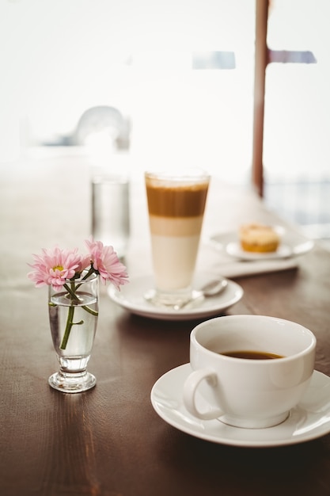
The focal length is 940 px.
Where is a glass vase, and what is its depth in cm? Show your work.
Location: (73, 331)
Endpoints: (70, 391), (83, 272)
Apparent size = sqrt((83 - 70)**2 + (391 - 272)**2) = 120 px
True size ~ 10.9 cm
Depth = focal length * true size / apparent size = 940 * 10.9 / 120 = 85.4 cm
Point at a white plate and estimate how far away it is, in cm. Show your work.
Location: (147, 309)
Endpoints: (111, 298), (239, 299)
Apparent size = sqrt((239 - 111)**2 + (299 - 298)**2) = 128 px
True size ~ 14.1 cm
Depth = focal length * true size / apparent size = 940 * 14.1 / 128 = 103.5 cm
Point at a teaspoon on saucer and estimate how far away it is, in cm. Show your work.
Location: (205, 291)
Endpoints: (173, 308), (227, 280)
Apparent size = sqrt((227 - 173)**2 + (308 - 280)**2) = 61 px
True size ~ 6.9 cm
Depth = focal length * true size / apparent size = 940 * 6.9 / 61 = 106.3 cm
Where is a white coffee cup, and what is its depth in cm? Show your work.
Location: (248, 375)
Endpoints: (183, 391), (314, 349)
Apparent size = sqrt((314 - 183)**2 + (391 - 349)**2) = 138 px
True size ~ 11.1 cm
Depth = focal length * true size / apparent size = 940 * 11.1 / 138 = 75.6 cm
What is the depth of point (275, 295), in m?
1.09
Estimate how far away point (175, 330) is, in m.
0.98
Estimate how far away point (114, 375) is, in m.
0.88
